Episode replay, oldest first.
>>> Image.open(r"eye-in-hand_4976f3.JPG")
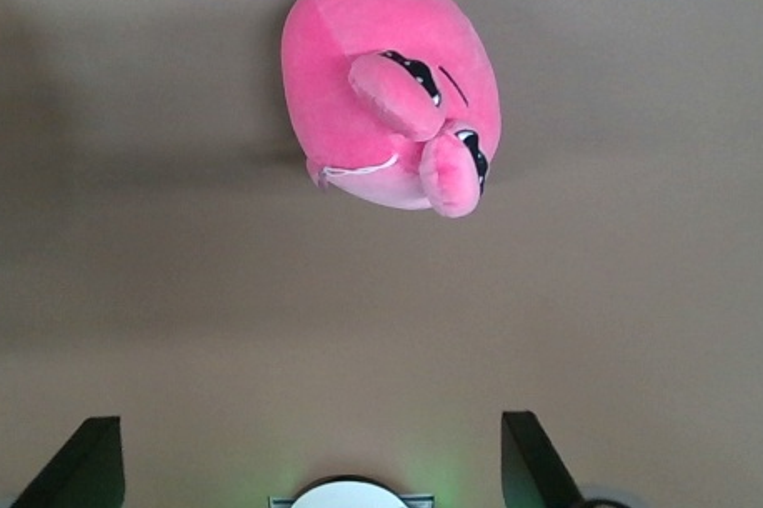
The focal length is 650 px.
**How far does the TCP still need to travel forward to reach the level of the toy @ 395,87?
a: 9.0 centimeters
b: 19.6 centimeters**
b

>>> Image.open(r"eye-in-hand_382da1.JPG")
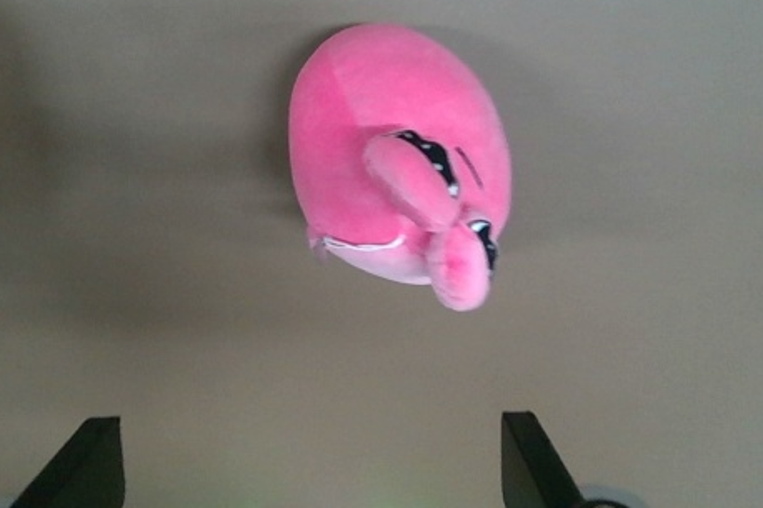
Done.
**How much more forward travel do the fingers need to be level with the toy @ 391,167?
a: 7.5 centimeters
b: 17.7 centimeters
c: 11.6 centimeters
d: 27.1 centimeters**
b

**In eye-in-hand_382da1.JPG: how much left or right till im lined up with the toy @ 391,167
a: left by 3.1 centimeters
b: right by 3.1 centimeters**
b

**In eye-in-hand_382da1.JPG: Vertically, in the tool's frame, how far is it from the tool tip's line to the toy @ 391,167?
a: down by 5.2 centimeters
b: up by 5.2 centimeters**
b

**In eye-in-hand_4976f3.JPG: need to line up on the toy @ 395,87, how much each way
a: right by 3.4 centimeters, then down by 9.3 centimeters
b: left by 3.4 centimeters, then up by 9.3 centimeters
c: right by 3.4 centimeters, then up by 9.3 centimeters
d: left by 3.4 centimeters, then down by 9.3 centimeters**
c

